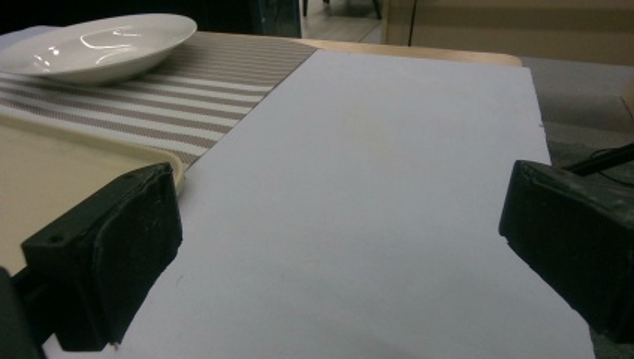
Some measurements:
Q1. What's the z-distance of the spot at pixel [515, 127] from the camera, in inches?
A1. approx. 9.9 inches

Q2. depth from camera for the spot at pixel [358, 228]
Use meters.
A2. approx. 0.183 meters

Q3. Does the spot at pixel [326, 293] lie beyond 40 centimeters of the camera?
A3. no

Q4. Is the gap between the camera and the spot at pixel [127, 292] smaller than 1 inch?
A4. no

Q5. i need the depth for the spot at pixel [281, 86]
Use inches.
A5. approx. 13.2 inches

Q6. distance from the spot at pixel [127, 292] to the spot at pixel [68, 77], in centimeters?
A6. approx. 35.6 centimeters

